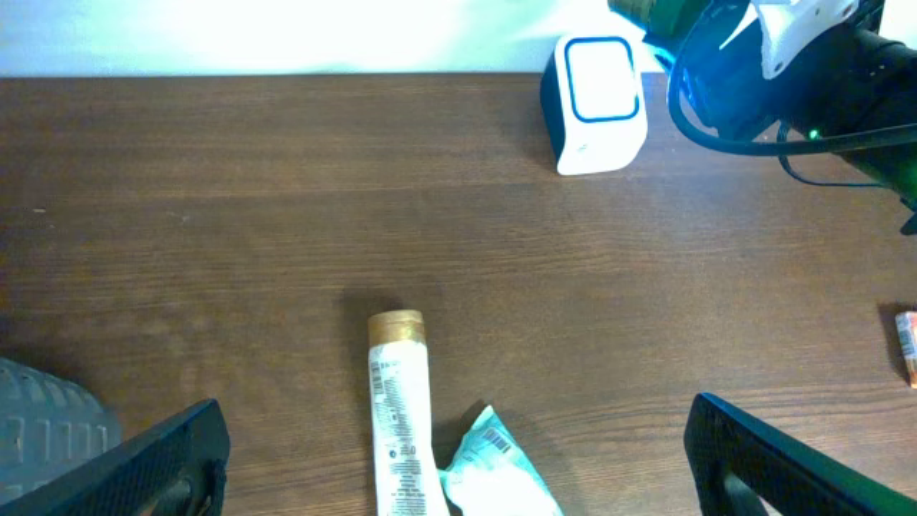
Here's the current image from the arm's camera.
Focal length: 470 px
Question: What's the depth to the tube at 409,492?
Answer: 34.7 centimeters

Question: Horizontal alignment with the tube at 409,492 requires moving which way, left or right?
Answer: left

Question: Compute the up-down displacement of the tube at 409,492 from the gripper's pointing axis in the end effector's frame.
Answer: down: 23.7 centimeters

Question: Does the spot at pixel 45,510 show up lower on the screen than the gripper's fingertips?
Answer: yes

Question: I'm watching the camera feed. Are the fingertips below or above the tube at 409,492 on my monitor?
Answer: above

